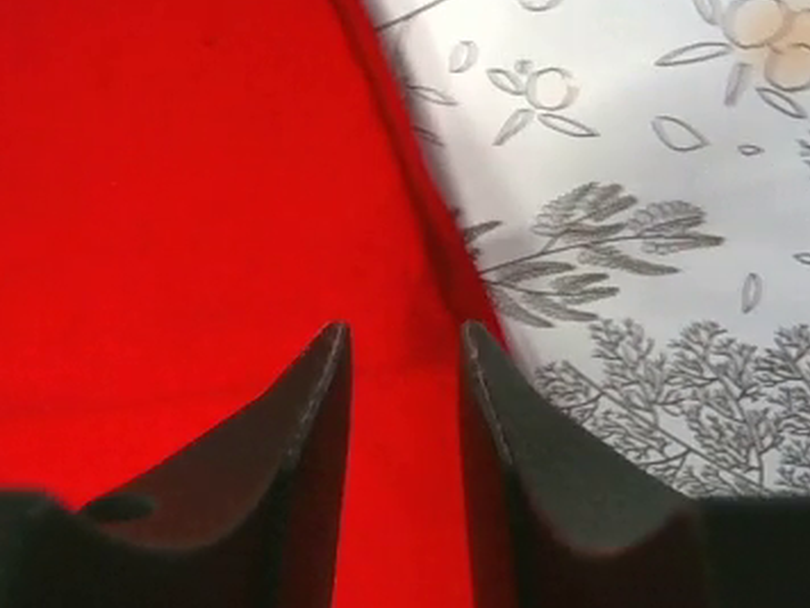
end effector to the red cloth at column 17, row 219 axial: 6 centimeters
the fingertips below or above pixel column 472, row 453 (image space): Above
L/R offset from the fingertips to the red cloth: Left: 10 centimeters
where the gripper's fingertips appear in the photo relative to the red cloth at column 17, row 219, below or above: Below
